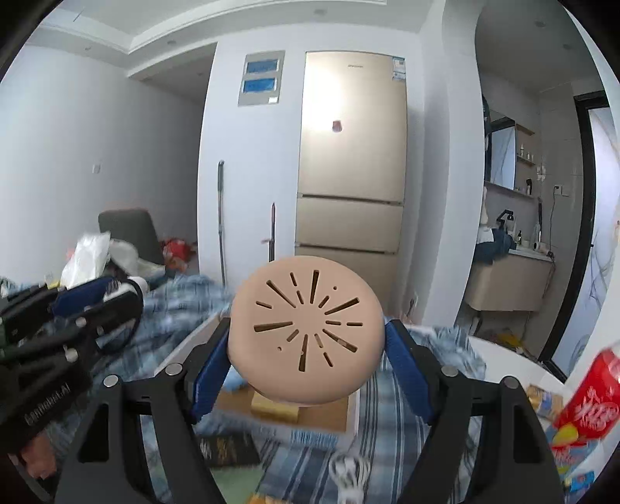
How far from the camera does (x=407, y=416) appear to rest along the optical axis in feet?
0.785

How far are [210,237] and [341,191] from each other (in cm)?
119.7

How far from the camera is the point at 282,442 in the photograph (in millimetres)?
206

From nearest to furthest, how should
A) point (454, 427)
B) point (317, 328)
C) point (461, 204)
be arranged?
point (454, 427) → point (317, 328) → point (461, 204)

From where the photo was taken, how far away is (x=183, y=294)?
0.464 meters

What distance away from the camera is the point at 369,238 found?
112.9cm

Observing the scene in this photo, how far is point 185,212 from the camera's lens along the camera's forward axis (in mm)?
3180

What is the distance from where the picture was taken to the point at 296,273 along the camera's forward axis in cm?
12.1

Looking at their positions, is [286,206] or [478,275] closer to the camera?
[478,275]

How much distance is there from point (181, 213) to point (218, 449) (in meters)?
3.546

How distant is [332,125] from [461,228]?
0.869 meters

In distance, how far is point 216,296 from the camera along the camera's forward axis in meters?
0.519

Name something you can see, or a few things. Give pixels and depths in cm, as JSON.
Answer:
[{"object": "round beige sponge", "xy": [306, 330], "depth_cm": 10.3}, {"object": "blue checked cloth", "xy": [391, 392], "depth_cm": 28.5}, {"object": "open cardboard box", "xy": [322, 417], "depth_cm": 24.5}]

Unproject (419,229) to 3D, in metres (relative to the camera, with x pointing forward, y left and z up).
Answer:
(1.500, -0.754, 0.201)

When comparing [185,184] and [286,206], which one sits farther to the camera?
[185,184]

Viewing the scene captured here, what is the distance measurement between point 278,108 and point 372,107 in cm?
81.8

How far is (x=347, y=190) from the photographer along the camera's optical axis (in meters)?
1.086

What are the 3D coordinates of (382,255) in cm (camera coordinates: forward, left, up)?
(114.0, -36.1, 1.7)
